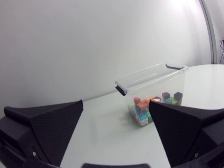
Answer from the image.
Query: Between the bricks at pixel 142,105 and the container at pixel 151,78, how far is it?
(a) 4 in (b) 8 in
Result: (b) 8 in
Query: How long would a straight line from the spot at 122,155 to the spot at 50,116 be?
(a) 3 in (b) 12 in (c) 6 in (d) 1 in
Result: (b) 12 in
Query: Camera-to-container at pixel 151,78 range?
(a) 3 in (b) 20 in (c) 11 in (d) 6 in
Result: (b) 20 in
Query: Which is the more faraway one, the spot at 32,45 or the bricks at pixel 142,105?
(a) the spot at 32,45 (b) the bricks at pixel 142,105
Result: (a) the spot at 32,45
Query: What's the distance to the spot at 68,69 from the camera position?
(a) 28 in (b) 15 in
Result: (a) 28 in
